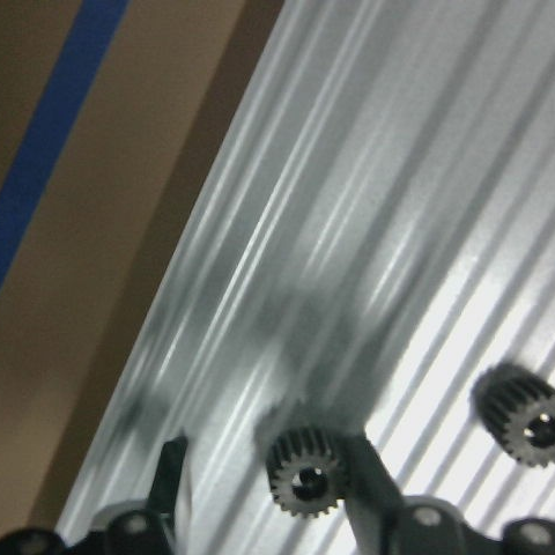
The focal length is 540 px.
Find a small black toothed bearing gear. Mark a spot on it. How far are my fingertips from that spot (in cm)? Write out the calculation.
Where the fingertips would meet: at (267, 471), depth ≈ 16.0 cm
Small black toothed bearing gear: at (532, 421), depth ≈ 14.7 cm
Ahead = object depth − fingertip depth = 14.7 − 16.0 = -1.3 cm
Right of the fingertips ≈ 7.2 cm
Down from the fingertips ≈ -1.8 cm
Distance = √(ahead² + right² + down²) = √((-1.3)² + 7.2² + (-1.8)²) = 7.5 cm
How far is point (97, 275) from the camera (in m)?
0.146
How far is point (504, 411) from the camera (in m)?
0.147
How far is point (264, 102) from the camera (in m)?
0.135
